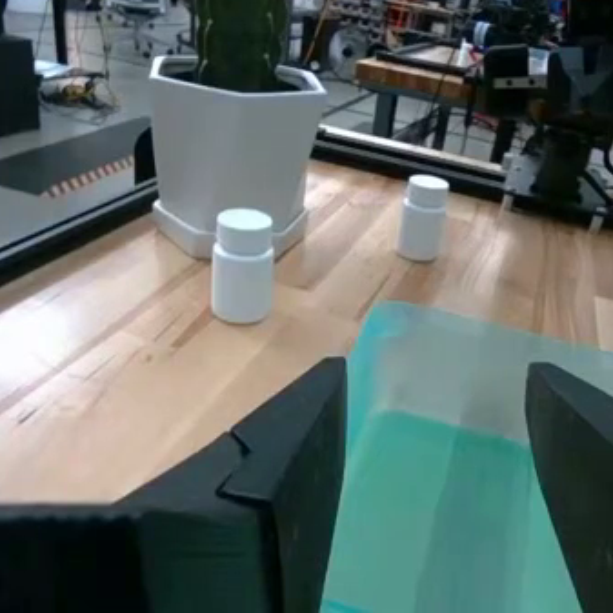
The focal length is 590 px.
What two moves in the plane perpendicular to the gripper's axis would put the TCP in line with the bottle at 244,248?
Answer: 11 centimeters left; 5 centimeters down
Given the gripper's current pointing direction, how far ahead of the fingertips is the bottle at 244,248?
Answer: 28 centimeters
